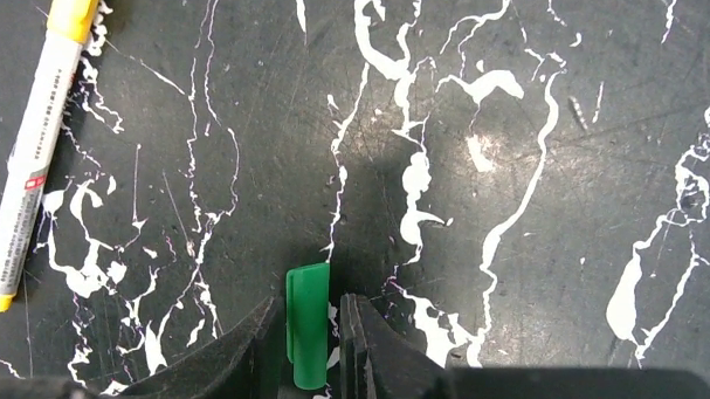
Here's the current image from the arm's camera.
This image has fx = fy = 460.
Question: How far does the hand need to go straight ahead to be even with the yellow-capped pen at pixel (35,142)?
Answer: About 4.1 centimeters.

Question: State whether the yellow-capped pen at pixel (35,142) appears left or right of the gripper.
Answer: Left.

